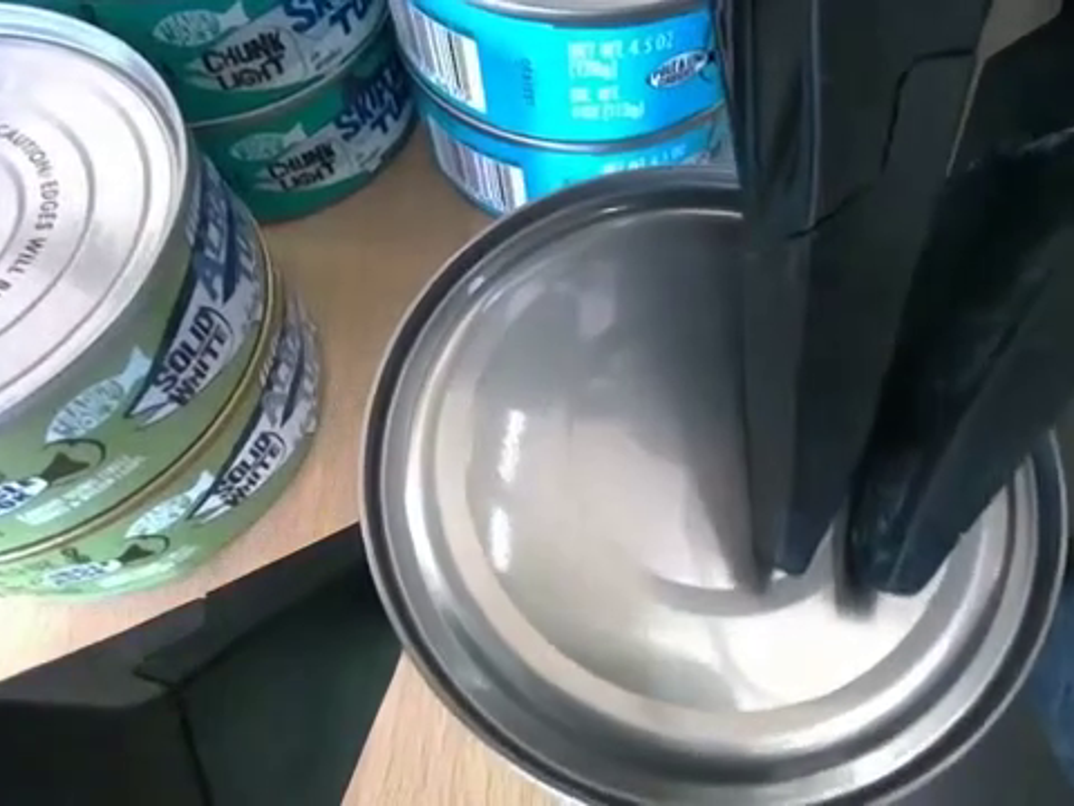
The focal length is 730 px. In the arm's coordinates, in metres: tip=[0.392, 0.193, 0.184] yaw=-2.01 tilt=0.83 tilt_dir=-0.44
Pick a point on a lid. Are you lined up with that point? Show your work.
Lid: at (672, 605)
Where the gripper would land, going straight down: (699, 537)
Error right in the picture ≈ -0.005 m
Error up in the picture ≈ -0.011 m
Picture right, in the arm's axes = (cos(yaw), sin(yaw)) = (cos(-2.01), sin(-2.01)) = (-0.425, -0.905)
Picture up, in the arm's axes = (-sin(yaw), cos(yaw)) = (0.905, -0.425)
Move = error right · picture right + error up · picture up = -0.005 · (-0.425, -0.905) + (-0.011) · (0.905, -0.425) = (-0.008, 0.009) m
Goal = tip + move = (0.392, 0.193) + (-0.008, 0.009) = (0.384, 0.202) m
Length of the move = √((-0.008)² + 0.009²) = 0.012 m
Lined up (within 0.02 m)? 0.012 < 0.02, so yes
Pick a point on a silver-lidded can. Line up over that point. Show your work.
Silver-lidded can: at (560, 516)
Where the gripper would land, going straight down: (699, 537)
Error right in the picture ≈ -0.021 m
Error up in the picture ≈ 0.002 m
Picture right, in the arm's axes = (cos(yaw), sin(yaw)) = (cos(-2.01), sin(-2.01)) = (-0.425, -0.905)
Picture up, in the arm's axes = (-sin(yaw), cos(yaw)) = (0.905, -0.425)
Move = error right · picture right + error up · picture up = -0.021 · (-0.425, -0.905) + 0.002 · (0.905, -0.425) = (0.011, 0.018) m
Goal = tip + move = (0.392, 0.193) + (0.011, 0.018) = (0.403, 0.211) m
Length of the move = √(0.011² + 0.018²) = 0.021 m
Already lined up (within 0.02 m)? 0.021 ≥ 0.02, so no
